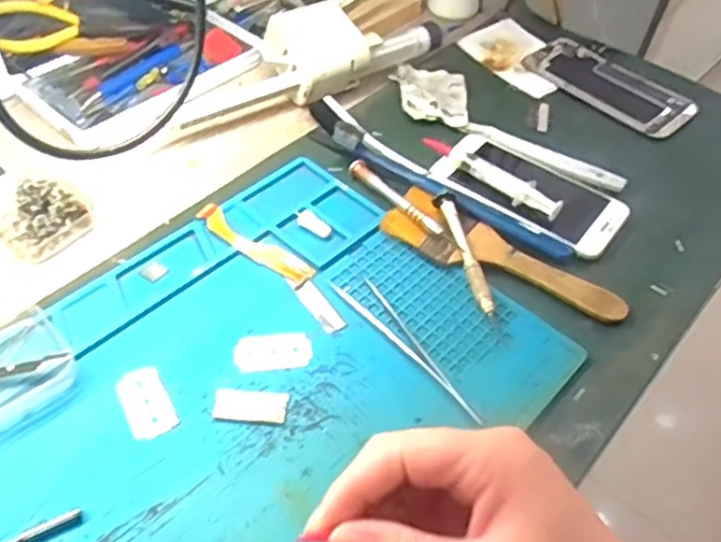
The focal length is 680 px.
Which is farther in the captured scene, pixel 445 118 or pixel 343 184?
pixel 445 118

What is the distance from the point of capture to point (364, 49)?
539 millimetres

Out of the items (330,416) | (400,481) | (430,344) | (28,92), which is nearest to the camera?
(400,481)

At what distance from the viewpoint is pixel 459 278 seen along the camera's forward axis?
17.14 inches

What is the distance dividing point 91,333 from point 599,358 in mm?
297

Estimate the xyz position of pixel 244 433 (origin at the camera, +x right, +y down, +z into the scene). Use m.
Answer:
(-0.061, 0.085, 0.360)

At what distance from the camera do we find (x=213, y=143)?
0.53 meters

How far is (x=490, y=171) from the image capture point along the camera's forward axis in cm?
48.8

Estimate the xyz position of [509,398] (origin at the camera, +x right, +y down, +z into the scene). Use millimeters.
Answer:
(83, 71, 380)

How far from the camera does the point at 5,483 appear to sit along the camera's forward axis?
0.33 m

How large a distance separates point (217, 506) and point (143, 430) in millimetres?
58

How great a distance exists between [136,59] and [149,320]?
0.914 ft

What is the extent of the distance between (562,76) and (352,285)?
30.9 cm

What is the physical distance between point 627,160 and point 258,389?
1.081 ft

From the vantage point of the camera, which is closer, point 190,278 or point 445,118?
point 190,278

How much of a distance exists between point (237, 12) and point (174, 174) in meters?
0.21

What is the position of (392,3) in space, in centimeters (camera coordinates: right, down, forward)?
(3.0, -25.1, 64.0)

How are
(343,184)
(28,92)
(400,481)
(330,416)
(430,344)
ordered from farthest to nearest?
(28,92) > (343,184) > (430,344) > (330,416) > (400,481)

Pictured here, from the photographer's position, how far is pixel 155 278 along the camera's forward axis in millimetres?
427

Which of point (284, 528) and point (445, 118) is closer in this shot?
point (284, 528)

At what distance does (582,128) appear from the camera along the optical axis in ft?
1.81

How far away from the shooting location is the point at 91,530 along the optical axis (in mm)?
323

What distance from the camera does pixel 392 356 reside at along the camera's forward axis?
0.39 metres
